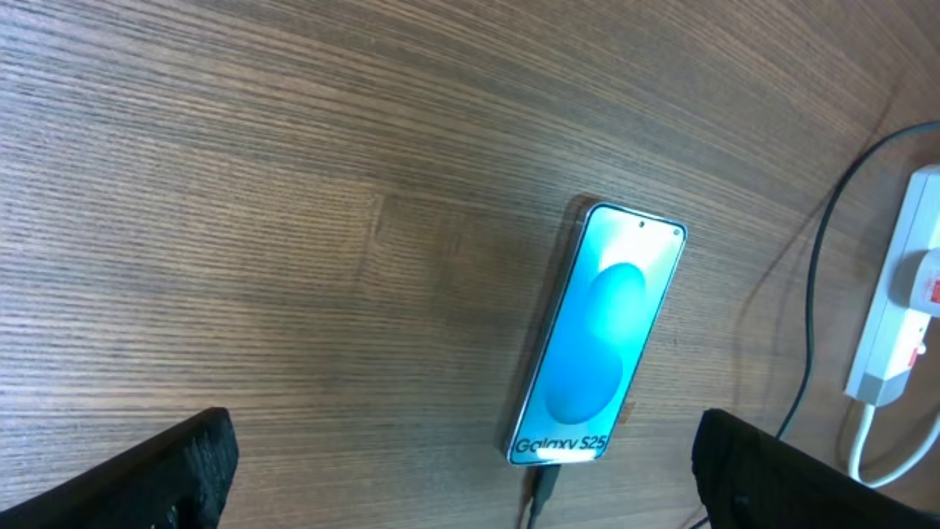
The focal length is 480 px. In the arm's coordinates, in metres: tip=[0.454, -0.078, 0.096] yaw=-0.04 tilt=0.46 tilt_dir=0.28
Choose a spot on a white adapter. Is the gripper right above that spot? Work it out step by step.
White adapter: at (905, 300)
Spot straight below the gripper: (350, 273)
Error right in the image ≈ 0.420 m
Error up in the image ≈ -0.073 m
Image right, in the arm's axes = (cos(yaw), sin(yaw)) = (cos(-0.04), sin(-0.04)) = (0.999, -0.040)
Image up, in the arm's axes = (-sin(yaw), cos(yaw)) = (0.040, 0.999)
Move = error right · image right + error up · image up = 0.420 · (0.999, -0.040) + (-0.073) · (0.040, 0.999) = (0.417, -0.090) m
Target = tip + move = (0.454, -0.078) + (0.417, -0.090) = (0.871, -0.168) m
Length of the move = √(0.417² + (-0.090)²) = 0.427 m
Lined up (within 0.02 m)? 0.427 ≥ 0.02, so no
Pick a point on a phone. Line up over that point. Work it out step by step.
Phone: at (627, 244)
Spot straight below the gripper: (350, 273)
Error right in the image ≈ 0.132 m
Error up in the image ≈ 0.000 m
Image right, in the arm's axes = (cos(yaw), sin(yaw)) = (cos(-0.04), sin(-0.04)) = (0.999, -0.040)
Image up, in the arm's axes = (-sin(yaw), cos(yaw)) = (0.040, 0.999)
Move = error right · image right + error up · image up = 0.132 · (0.999, -0.040) + 0.000 · (0.040, 0.999) = (0.132, -0.005) m
Target = tip + move = (0.454, -0.078) + (0.132, -0.005) = (0.586, -0.083) m
Length of the move = √(0.132² + (-0.005)²) = 0.132 m
Already lined up (within 0.02 m)? 0.132 ≥ 0.02, so no
